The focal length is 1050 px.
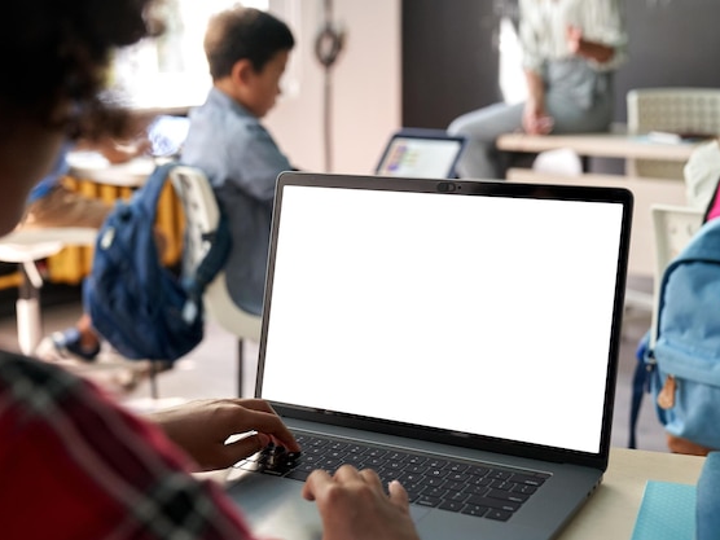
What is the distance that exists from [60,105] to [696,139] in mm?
3698

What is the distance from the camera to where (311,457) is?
1008 millimetres

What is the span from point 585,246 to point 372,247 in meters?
0.23

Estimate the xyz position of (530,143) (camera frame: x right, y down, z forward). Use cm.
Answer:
(70, -52, 426)

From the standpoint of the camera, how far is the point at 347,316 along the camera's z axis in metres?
1.10

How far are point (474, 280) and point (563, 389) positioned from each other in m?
0.14

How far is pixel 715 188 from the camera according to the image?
1864 millimetres

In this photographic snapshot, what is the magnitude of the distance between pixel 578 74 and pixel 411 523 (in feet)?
12.7

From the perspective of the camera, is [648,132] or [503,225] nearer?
[503,225]

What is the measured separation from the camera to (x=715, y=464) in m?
0.85

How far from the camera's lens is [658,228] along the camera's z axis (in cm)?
215

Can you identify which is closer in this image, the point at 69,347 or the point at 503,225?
the point at 503,225

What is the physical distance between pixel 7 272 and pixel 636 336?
105 inches

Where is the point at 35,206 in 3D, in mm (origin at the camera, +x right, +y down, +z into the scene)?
(-994, -194, 3214)

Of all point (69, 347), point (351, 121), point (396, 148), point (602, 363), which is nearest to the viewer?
point (602, 363)

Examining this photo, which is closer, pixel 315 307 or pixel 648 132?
pixel 315 307

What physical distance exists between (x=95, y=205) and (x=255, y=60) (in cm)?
96

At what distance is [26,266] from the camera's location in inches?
138

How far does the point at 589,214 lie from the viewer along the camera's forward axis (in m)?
0.98

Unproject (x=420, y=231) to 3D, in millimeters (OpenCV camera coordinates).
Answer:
(61, -40, 1063)

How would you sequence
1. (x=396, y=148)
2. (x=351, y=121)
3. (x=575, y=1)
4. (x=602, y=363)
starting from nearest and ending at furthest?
(x=602, y=363), (x=396, y=148), (x=575, y=1), (x=351, y=121)

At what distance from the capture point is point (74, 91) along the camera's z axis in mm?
491

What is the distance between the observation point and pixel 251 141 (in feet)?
8.61
